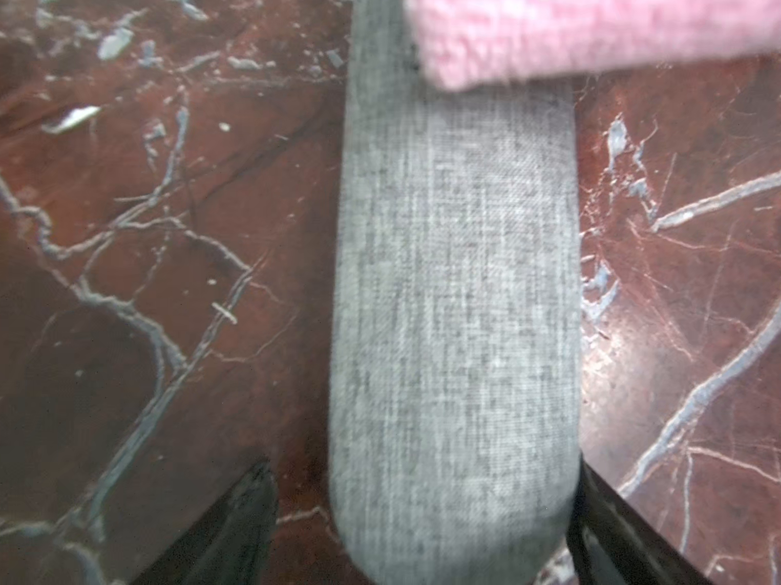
> Tell me how far the end effector's fingertips are from the grey eyeglass case seen at 452,316.
4.6 centimetres
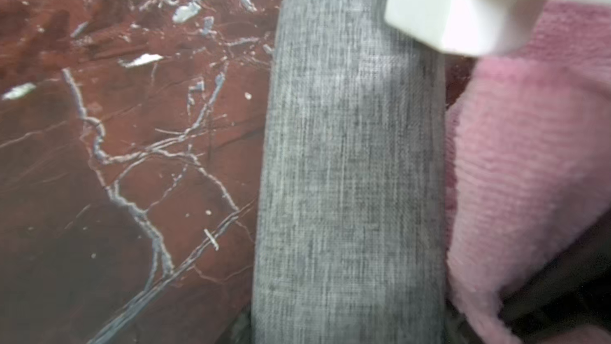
> Tell me how far the end effector's fingertips are from the grey eyeglass case seen at 348,187.
4.2 centimetres
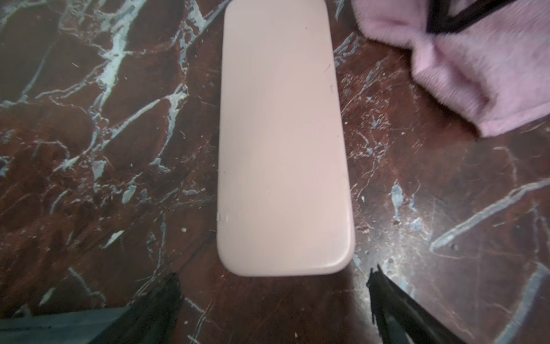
> Tell me how far the end effector's fingertips are from the eyeglass case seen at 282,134.
7.0 centimetres
